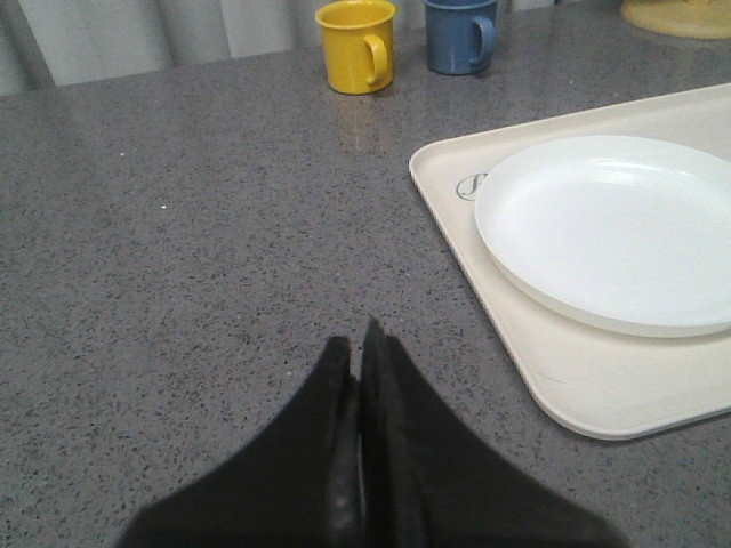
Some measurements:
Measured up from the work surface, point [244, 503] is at 17.9 centimeters.
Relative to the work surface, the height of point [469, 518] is 17.8 centimeters.
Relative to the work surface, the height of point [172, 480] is 0.0 centimeters.
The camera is 23.8 centimeters above the work surface.
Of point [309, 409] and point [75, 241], point [75, 241] is lower.
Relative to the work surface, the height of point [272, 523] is 18.2 centimeters.
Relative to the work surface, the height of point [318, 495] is 17.7 centimeters.
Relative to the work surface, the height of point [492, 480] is 17.2 centimeters.
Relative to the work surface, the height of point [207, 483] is 17.7 centimeters.
